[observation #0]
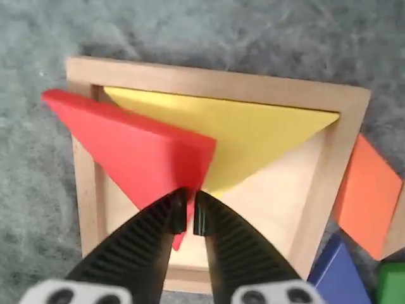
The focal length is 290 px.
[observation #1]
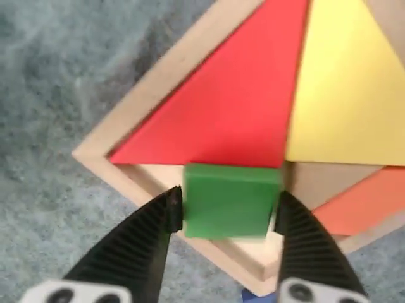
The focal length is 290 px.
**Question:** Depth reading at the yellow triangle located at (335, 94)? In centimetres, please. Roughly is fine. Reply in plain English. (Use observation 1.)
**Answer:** The yellow triangle located at (335, 94) lies at roughly 10 centimeters from the camera.

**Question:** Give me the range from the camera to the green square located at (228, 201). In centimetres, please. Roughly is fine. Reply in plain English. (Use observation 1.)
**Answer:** Relative to the camera, the green square located at (228, 201) sits at a depth of 12 centimeters.

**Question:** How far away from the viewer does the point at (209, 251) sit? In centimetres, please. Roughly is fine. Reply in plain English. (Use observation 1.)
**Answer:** The point at (209, 251) lies at roughly 14 centimeters from the camera.

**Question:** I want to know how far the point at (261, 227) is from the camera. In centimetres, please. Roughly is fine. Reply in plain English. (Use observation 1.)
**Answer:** From the look of it, the point at (261, 227) is 12 centimeters from the camera.

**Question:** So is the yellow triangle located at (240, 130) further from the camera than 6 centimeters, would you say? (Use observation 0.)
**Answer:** Yes.

